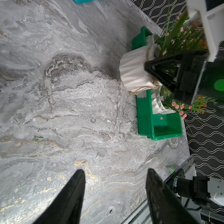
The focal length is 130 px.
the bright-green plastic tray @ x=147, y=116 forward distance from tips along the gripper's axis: 27.6 centimetres
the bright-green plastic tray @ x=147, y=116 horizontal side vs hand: Right
